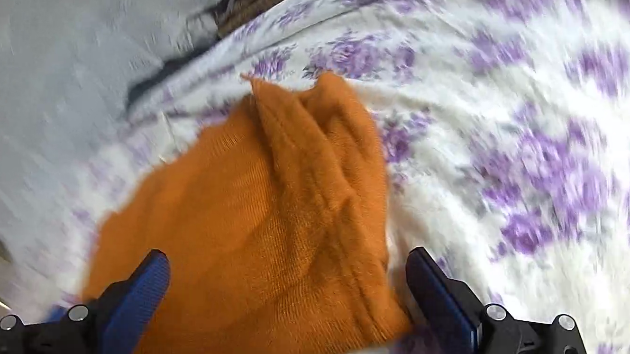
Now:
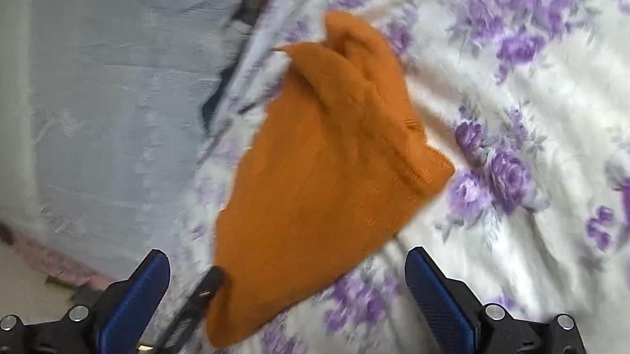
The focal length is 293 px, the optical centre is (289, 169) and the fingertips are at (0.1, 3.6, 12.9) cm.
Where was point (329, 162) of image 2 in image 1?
[266, 250]
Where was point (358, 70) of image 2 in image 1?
[337, 162]
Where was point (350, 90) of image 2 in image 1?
[323, 185]
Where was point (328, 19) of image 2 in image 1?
[321, 77]
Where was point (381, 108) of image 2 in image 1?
[358, 233]
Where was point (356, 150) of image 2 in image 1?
[307, 262]
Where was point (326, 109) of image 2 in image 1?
[280, 184]
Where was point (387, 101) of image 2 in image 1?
[367, 226]
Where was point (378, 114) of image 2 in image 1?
[353, 239]
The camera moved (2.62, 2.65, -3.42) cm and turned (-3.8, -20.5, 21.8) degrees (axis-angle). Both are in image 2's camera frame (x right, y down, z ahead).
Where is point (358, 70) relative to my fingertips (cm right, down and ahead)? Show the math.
Same point in image 1: (337, 162)
Lens distortion: small
Corrected for the turn = (337, 162) rotated by (3.8, 20.5, -21.8) degrees = (443, 99)
Shift in x = 443 − 358 = 85 px
Pixels from centre = 443 − 289 = 154 px
Depth = (focal length × move right − pixels from centre × move ahead) / shift = (293 × 2.62 − 154 × (-3.42)) / 85 = (767.66 − (-526.68)) / 85 = 1294.34 / 85 = 15.2 cm
Right of the camera ≈ 3.9 cm
Down from the camera ≈ -5.5 cm
Offset = (right, down, depth) − fingertips = (3.9, -5.5, 15.2) − (0.1, 3.6, 12.9) = (3.8, -9.1, 2.3) cm
Between the fingers? no
